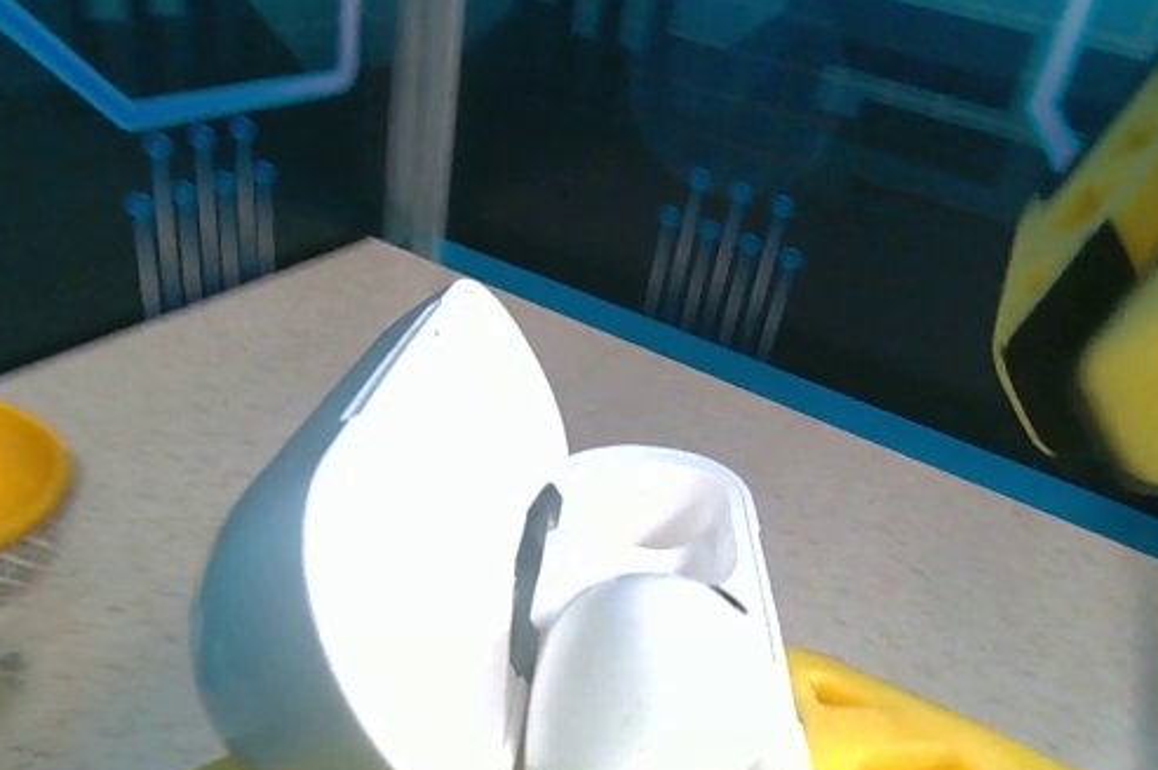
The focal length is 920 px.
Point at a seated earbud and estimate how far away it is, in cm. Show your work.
Pixel: (654, 700)
Edges: (526, 718), (772, 733)
Size in the image = sqrt((772 - 526)**2 + (733 - 718)**2) = 246 px
Actual size ~ 1.5 cm
Distance from the camera = focal length * actual size / size in the image = 920 * 1.5 / 246 = 5.6 cm
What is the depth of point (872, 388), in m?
0.74
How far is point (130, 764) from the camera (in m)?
0.37
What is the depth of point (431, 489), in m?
0.07
